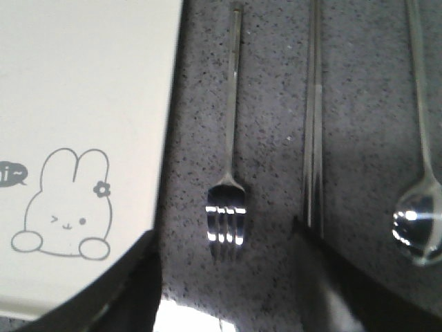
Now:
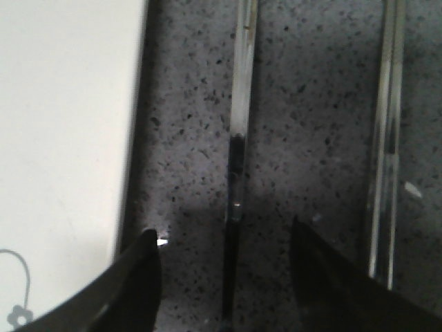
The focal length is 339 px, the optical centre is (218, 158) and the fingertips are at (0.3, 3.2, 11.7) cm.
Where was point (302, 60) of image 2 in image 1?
[267, 41]
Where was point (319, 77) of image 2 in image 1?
[277, 49]
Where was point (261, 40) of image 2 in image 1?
[243, 32]
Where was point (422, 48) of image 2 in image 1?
[332, 33]
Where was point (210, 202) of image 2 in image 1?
[217, 119]
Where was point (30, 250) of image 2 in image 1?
[109, 148]
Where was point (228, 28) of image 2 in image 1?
[225, 26]
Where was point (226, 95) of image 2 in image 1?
[225, 61]
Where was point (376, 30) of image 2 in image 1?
[306, 25]
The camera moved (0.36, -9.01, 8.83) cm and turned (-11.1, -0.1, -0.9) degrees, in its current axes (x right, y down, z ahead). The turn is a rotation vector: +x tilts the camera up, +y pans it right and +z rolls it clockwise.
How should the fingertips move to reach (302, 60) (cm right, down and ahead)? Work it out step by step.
Same point in image 1: (267, 41)
Lens distortion: small
Without the rotation = (267, 41) rotated by (11.1, 0.1, 0.9) degrees = (275, -38)
Parallax in y = -38 - 60 = -98 px
Pixels from centre = -38 - 158 = -196 px
Depth = (focal length × move down - pixels from centre × move ahead) / parallax = (339 × (-9.01) - (-196) × 8.83) / (-98) = (-3054.39 - (-1730.68)) / (-98) = -1323.71 / (-98) = 13.5 cm
Right of the camera = (x - centre x) × depth / focal length = (302 - 218) × 13.5 / 339 = 3.3 cm
Down from the camera = (y - centre y) × depth / focal length = (60 - 158) × 13.5 / 339 = -3.9 cm
From the fingertips = (right, down, depth) - fingertips = (3.3, -3.9, 13.5) - (0.3, 3.2, 11.7) = (3.0, -7.1, 1.8) cm
Between the fingers? no
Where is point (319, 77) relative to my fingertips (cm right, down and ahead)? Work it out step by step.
Same point in image 1: (277, 49)
Lens distortion: small
Without the rotation = (277, 49) rotated by (11.1, 0.1, 0.9) degrees = (285, -28)
Parallax in y = -28 - 77 = -105 px
Pixels from centre = -28 - 158 = -186 px
Depth = (focal length × move down - pixels from centre × move ahead) / parallax = (339 × (-9.01) - (-186) × 8.83) / (-105) = (-3054.39 - (-1642.38)) / (-105) = -1412.01 / (-105) = 13.4 cm
Right of the camera = (x - centre x) × depth / focal length = (319 - 218) × 13.4 / 339 = 4.0 cm
Down from the camera = (y - centre y) × depth / focal length = (77 - 158) × 13.4 / 339 = -3.2 cm
From the fingertips = (right, down, depth) - fingertips = (4.0, -3.2, 13.4) - (0.3, 3.2, 11.7) = (3.7, -6.4, 1.7) cm
Between the fingers? no
